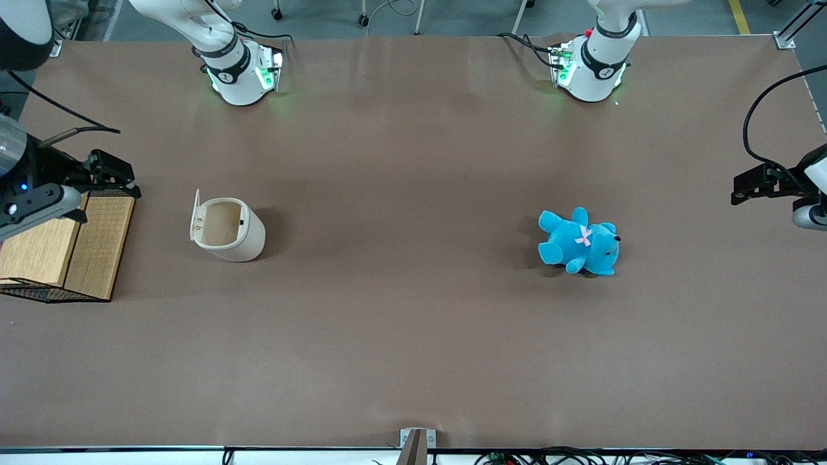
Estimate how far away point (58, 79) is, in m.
1.337
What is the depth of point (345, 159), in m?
1.226
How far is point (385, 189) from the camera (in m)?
1.186
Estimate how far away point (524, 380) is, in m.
1.002
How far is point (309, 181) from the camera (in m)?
1.202
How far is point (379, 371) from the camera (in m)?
1.015
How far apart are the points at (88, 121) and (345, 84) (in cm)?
78.7
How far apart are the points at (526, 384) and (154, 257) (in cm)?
100.5
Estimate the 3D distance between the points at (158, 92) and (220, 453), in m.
1.060
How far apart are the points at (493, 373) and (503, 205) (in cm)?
43.9
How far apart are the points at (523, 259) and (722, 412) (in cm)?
55.3
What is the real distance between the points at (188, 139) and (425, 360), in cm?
93.3
